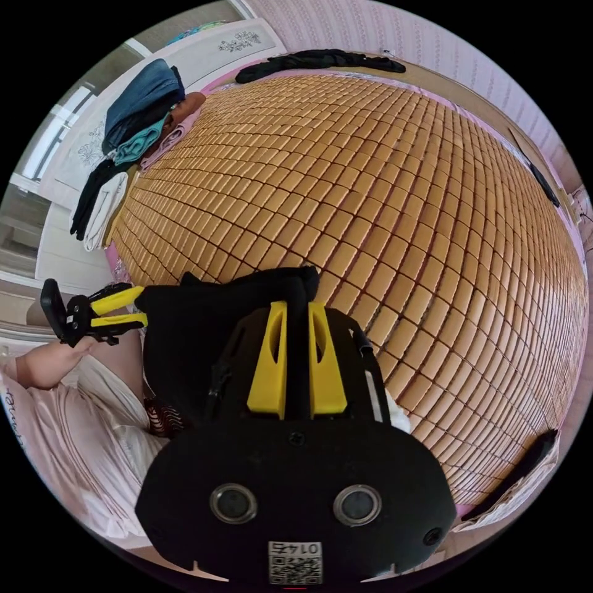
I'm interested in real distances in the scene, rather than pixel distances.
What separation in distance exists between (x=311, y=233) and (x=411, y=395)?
0.593 ft

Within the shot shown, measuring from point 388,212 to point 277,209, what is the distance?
119 mm

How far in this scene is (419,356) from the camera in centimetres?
12.5

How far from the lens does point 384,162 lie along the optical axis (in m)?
0.156

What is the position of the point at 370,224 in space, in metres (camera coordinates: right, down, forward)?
(0.072, -0.077, 0.152)

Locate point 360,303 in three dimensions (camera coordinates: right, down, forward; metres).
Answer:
(0.055, 0.001, 0.146)

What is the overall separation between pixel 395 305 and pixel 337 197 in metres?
0.126

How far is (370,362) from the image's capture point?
73mm

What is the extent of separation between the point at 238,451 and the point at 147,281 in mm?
296

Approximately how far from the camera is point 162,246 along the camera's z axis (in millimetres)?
213

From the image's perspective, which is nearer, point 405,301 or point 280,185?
point 405,301

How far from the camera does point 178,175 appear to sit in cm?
23.4

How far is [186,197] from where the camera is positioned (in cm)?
21.3

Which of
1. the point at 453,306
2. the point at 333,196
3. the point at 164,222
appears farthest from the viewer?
the point at 164,222

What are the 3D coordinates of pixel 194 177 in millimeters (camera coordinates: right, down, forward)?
(-175, -211, 218)

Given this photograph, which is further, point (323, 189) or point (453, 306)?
point (323, 189)

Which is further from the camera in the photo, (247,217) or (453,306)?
(247,217)

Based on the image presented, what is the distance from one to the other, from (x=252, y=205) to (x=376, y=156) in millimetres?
170

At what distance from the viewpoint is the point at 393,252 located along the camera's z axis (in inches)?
5.65

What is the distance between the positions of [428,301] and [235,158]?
319mm

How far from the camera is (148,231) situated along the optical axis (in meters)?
0.231

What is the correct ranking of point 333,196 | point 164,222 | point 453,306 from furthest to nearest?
point 164,222 → point 333,196 → point 453,306

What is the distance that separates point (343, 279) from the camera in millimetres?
152
